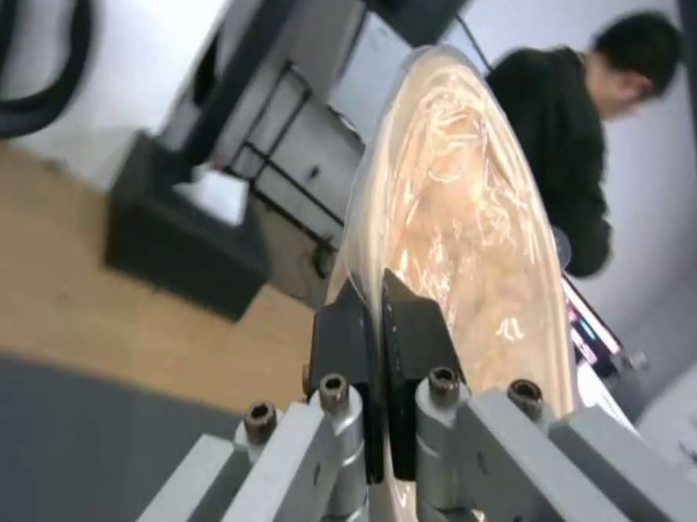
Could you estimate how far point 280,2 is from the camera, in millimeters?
555
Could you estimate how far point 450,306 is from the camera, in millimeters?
194
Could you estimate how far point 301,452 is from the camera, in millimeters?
78
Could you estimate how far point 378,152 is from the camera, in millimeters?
150
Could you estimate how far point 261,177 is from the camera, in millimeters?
2890
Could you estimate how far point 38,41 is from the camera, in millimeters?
411
